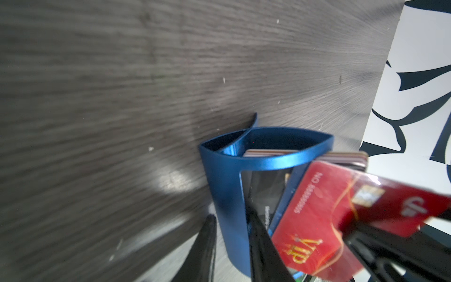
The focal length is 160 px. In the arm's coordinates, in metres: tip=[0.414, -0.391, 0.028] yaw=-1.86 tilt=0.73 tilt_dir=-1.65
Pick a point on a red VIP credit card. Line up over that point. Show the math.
Red VIP credit card: at (340, 195)
Spot straight below the gripper: (227, 227)
Offset right in the picture ≈ 0.024 m
Offset up in the picture ≈ 0.034 m
Picture right, in the arm's axes = (cos(yaw), sin(yaw)) = (cos(-1.86), sin(-1.86)) = (-0.285, -0.958)
Picture up, in the arm's axes = (-sin(yaw), cos(yaw)) = (0.958, -0.285)
Move = offset right × picture right + offset up × picture up = 0.024 × (-0.285, -0.958) + 0.034 × (0.958, -0.285) = (0.026, -0.033) m
New position = tip + move = (0.414, -0.391) + (0.026, -0.033) = (0.440, -0.424) m
Distance to move = √(0.026² + (-0.033)²) = 0.042 m
Lined up before moving (within 0.02 m)? 0.042 ≥ 0.02, so no
